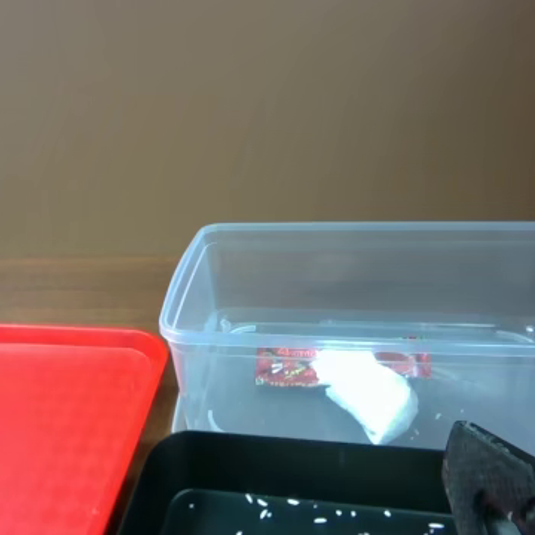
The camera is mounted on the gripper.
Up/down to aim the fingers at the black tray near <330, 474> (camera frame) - down
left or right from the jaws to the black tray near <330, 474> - right
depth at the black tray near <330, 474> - 285 mm
